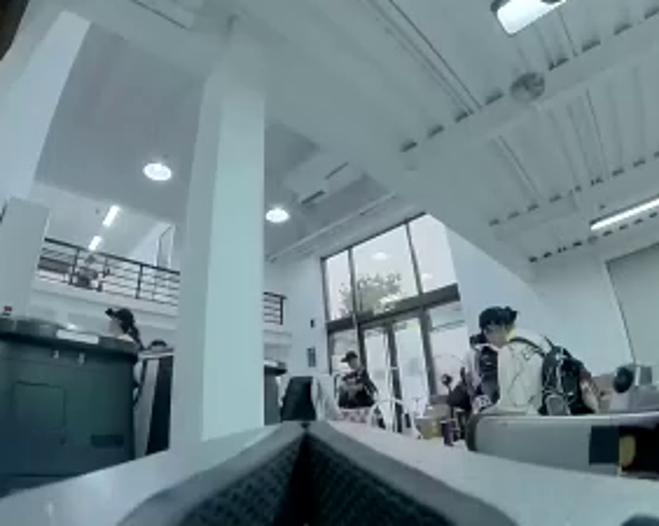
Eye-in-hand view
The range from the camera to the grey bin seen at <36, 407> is 77.0 cm.
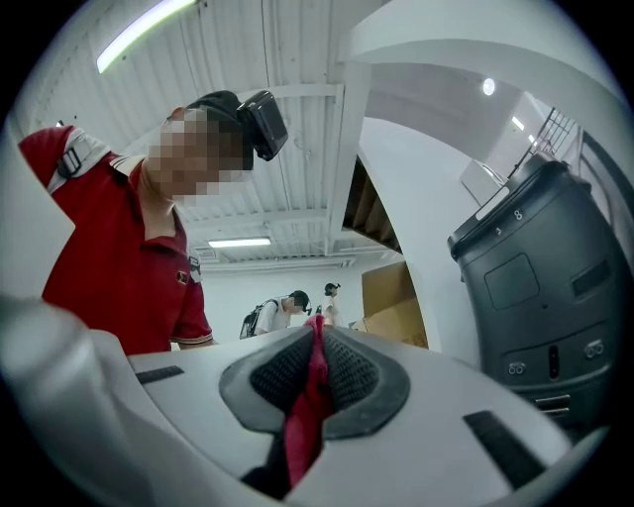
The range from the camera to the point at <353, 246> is 329.2 cm.
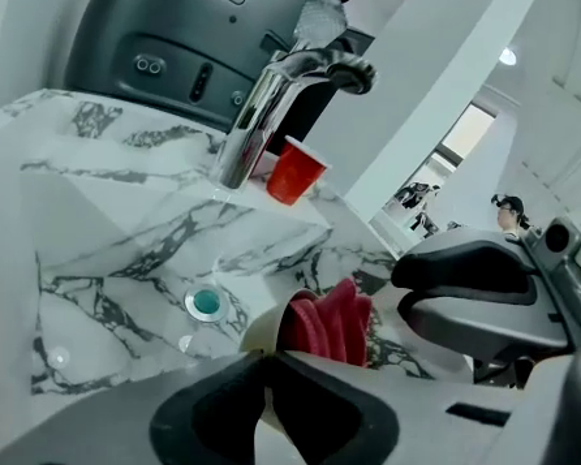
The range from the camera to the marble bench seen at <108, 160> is 13.1 cm.
